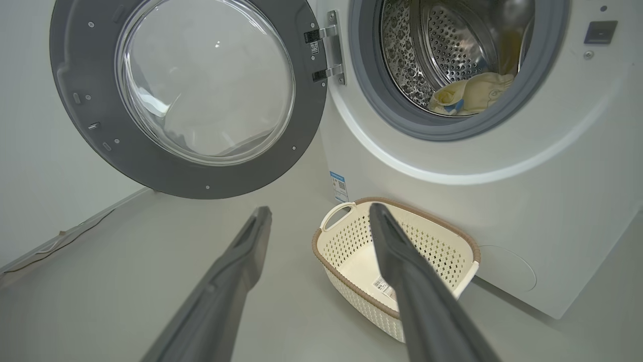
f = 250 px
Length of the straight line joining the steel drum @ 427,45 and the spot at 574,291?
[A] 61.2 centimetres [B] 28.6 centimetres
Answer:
[A] 61.2 centimetres
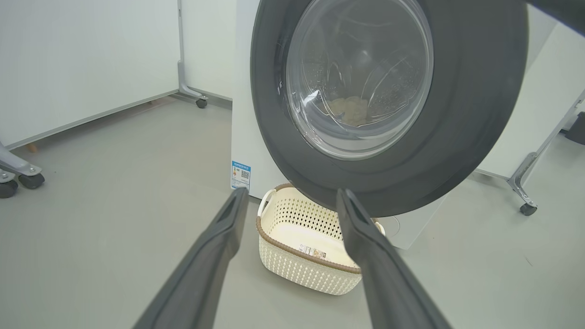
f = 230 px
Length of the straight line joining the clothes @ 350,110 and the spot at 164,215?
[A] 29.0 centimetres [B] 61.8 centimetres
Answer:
[B] 61.8 centimetres
